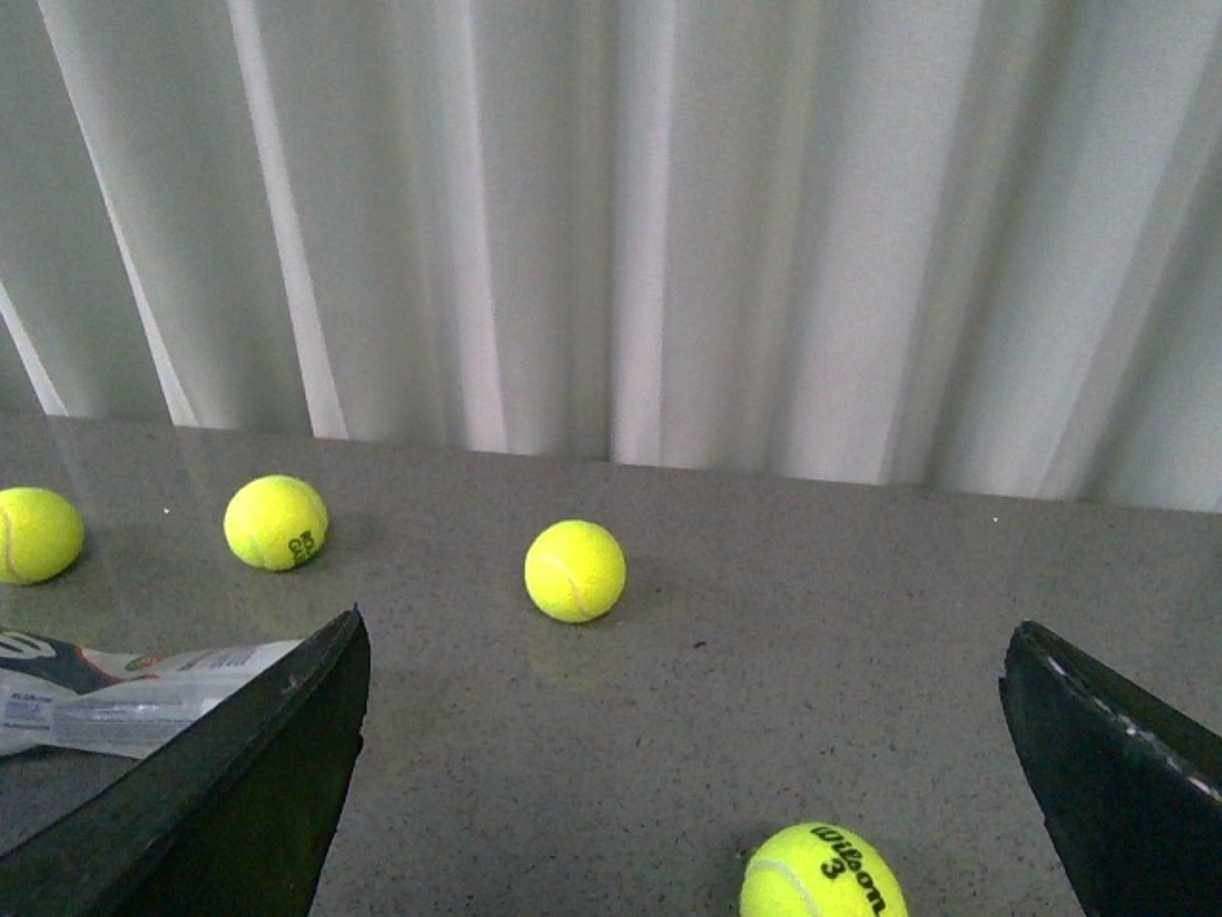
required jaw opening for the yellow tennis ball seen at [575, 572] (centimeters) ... 6.7
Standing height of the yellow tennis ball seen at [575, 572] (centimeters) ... 6.3
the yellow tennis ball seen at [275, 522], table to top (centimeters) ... 6.4
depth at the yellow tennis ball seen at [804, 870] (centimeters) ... 31.0
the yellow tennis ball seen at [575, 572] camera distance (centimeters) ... 49.6
